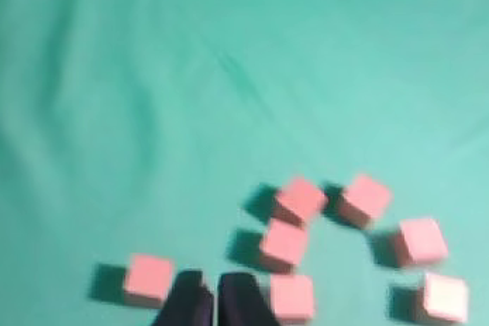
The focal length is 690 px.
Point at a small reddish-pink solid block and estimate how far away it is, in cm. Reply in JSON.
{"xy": [293, 288], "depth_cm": 51.8}
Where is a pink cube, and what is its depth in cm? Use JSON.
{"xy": [147, 284], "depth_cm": 51.3}
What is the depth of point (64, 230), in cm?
56.5
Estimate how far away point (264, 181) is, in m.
0.602
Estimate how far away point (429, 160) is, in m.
0.623
